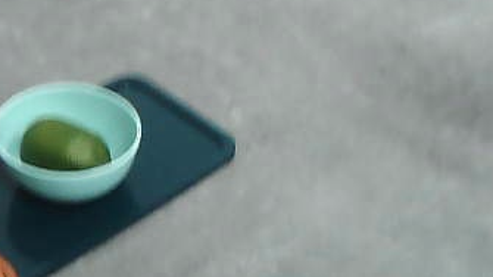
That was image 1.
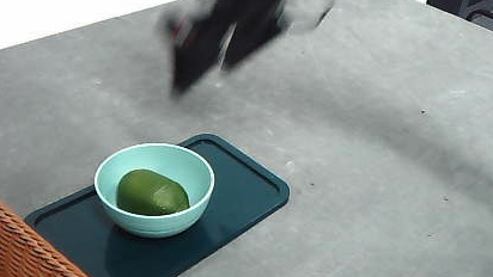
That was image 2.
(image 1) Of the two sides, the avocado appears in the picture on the left.
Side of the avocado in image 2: left.
